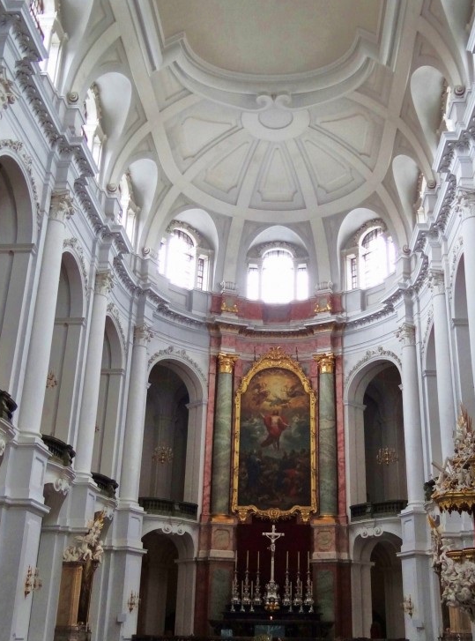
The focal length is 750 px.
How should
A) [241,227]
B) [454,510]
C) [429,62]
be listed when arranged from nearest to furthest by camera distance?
1. [454,510]
2. [429,62]
3. [241,227]

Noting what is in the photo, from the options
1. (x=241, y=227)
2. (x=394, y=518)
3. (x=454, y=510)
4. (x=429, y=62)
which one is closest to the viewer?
(x=454, y=510)

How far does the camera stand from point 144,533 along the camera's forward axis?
2501 centimetres

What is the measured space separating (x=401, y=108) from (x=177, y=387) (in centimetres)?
1445

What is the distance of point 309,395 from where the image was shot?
28.5 m

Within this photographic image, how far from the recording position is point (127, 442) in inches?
972

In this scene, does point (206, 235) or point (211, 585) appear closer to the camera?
point (211, 585)

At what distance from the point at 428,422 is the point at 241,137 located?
12559 millimetres

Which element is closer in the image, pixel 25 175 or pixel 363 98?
pixel 25 175

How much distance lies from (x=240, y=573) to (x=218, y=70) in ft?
56.5

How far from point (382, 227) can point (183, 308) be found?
27.3ft

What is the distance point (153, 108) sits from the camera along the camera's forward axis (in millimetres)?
24473

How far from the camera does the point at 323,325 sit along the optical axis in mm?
28886

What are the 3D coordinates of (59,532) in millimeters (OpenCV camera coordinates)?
(-4346, 5192, 18378)

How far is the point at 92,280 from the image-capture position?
2177cm

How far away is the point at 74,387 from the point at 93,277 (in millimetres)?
3554

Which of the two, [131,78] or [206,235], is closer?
[131,78]

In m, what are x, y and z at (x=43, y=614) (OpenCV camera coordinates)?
(-4.35, 6.59, 16.83)

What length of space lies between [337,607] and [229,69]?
60.2 ft

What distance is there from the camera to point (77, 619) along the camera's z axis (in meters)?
18.7

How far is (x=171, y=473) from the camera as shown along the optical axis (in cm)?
3023

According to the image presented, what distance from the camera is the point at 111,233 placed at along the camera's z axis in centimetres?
2249

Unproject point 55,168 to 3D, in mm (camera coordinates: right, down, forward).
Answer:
(-4430, -3698, 18696)
